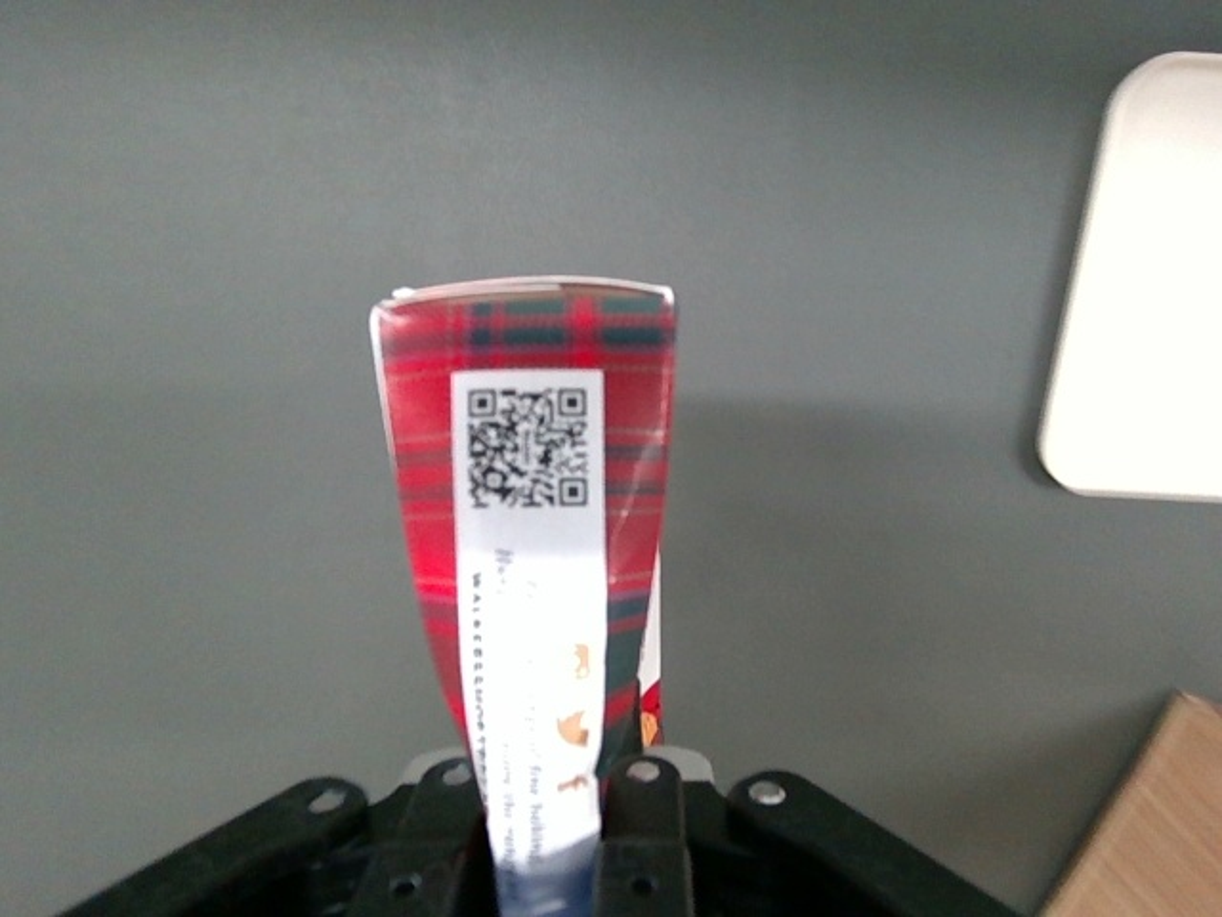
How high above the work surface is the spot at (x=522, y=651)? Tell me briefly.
Its height is 39.1 cm.

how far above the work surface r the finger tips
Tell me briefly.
The drop is 33.3 cm.

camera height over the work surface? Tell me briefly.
It's 47.6 cm up.

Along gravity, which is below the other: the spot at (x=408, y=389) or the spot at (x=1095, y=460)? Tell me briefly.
It's the spot at (x=1095, y=460).

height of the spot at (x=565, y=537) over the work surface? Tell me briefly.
It's 38.9 cm up.

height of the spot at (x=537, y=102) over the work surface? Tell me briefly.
Its height is 0.0 cm.

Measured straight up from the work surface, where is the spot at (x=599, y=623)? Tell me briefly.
It's 38.9 cm up.

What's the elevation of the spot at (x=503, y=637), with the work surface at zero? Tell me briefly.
Its height is 39.1 cm.

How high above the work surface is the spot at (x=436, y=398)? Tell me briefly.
Its height is 38.5 cm.

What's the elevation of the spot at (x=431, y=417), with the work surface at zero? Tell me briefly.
It's 38.6 cm up.

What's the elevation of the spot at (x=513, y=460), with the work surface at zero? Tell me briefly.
It's 38.8 cm up.

